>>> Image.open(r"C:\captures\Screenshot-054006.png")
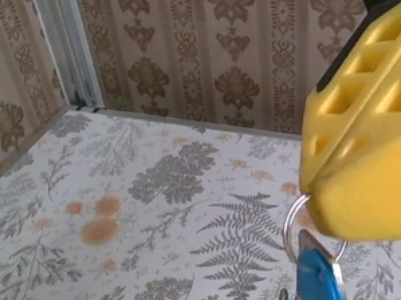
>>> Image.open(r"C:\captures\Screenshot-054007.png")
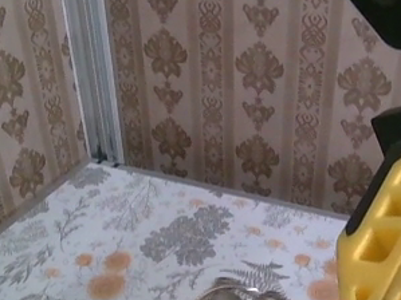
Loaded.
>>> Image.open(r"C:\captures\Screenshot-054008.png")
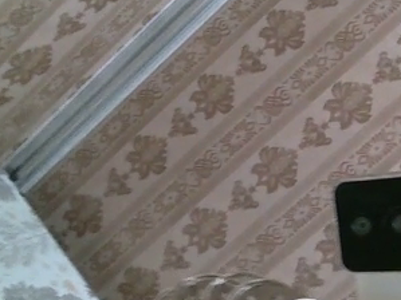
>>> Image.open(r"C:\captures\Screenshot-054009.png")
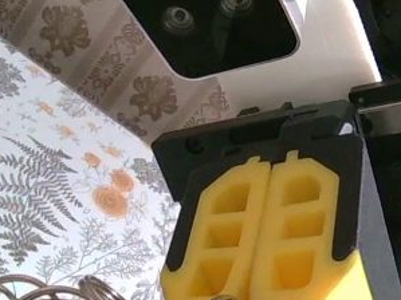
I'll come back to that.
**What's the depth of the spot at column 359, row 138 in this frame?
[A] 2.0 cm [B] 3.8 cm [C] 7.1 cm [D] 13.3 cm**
D

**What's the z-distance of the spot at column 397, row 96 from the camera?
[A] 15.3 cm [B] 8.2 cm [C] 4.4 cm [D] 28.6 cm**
A

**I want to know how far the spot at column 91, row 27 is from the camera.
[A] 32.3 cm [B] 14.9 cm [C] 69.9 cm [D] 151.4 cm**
C

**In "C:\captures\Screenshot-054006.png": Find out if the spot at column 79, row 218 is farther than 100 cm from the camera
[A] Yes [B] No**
B

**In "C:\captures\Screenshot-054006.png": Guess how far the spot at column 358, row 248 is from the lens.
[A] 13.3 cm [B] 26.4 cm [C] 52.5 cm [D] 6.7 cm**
C

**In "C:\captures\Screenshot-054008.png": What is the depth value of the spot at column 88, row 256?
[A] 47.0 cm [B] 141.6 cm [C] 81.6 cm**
C

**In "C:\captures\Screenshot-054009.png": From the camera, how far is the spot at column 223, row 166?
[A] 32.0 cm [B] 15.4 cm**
B

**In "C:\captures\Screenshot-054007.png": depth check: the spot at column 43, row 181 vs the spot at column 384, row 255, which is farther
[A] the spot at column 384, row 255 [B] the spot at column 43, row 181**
B

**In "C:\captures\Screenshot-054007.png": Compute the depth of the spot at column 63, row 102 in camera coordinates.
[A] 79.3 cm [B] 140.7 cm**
A

